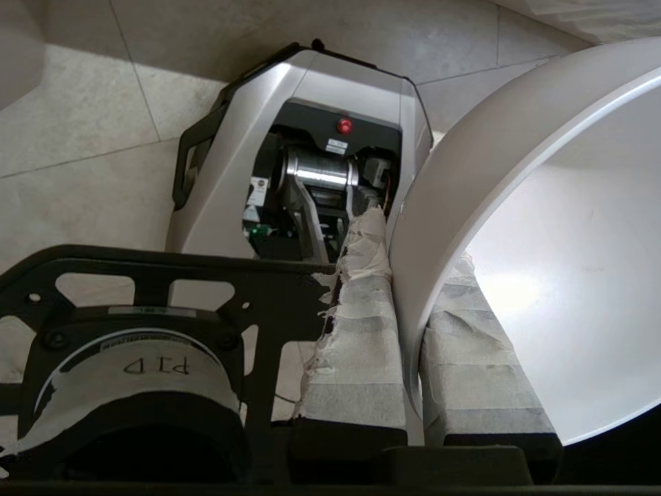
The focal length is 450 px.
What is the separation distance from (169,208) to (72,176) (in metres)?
0.21

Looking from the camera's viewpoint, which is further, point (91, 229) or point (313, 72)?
point (91, 229)

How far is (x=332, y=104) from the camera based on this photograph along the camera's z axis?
86.7 cm

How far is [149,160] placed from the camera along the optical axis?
1049 millimetres

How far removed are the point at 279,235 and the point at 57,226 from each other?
51.2 centimetres

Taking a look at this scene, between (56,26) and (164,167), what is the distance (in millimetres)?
326

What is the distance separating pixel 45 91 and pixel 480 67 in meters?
1.02

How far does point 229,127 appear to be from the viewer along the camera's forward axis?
0.85 metres

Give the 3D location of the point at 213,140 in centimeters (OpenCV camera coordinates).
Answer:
(-22.0, -20.2, 85.9)

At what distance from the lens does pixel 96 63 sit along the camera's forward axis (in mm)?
942

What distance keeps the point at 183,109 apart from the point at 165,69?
0.292 ft

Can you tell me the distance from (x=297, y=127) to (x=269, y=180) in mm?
127

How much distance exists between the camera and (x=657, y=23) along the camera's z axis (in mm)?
792

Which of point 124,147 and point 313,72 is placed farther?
point 124,147

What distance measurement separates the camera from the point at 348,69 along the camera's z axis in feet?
2.78

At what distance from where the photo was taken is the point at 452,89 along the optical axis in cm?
118.3

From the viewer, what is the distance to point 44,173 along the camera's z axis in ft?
3.28

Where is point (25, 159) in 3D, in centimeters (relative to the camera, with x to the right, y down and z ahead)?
(-63.9, -18.6, 97.8)

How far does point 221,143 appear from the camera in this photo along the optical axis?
857 millimetres

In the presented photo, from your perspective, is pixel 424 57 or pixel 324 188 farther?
pixel 424 57

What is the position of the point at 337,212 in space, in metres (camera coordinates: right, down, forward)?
(0.016, -0.076, 0.966)

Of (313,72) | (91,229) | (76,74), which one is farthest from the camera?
(91,229)

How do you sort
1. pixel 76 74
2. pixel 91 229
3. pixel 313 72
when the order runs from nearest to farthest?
pixel 313 72
pixel 76 74
pixel 91 229
